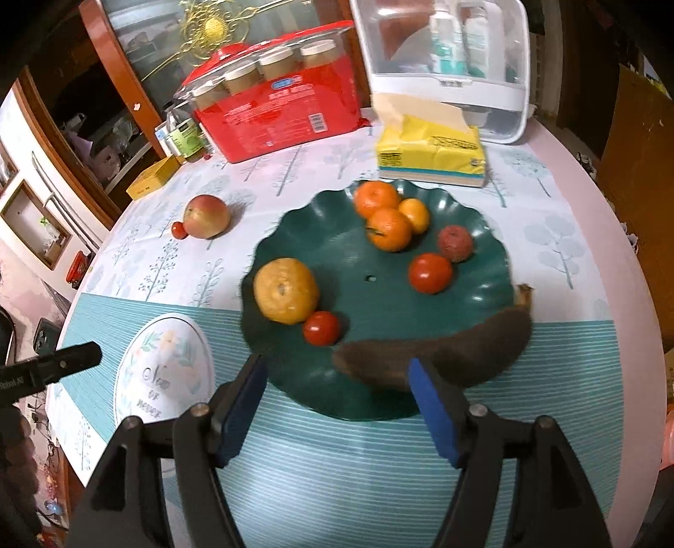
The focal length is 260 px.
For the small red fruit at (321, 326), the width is 29 mm.
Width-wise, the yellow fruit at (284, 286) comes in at 50 mm.
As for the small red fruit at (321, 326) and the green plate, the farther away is the green plate.
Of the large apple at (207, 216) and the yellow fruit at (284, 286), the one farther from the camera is the large apple.
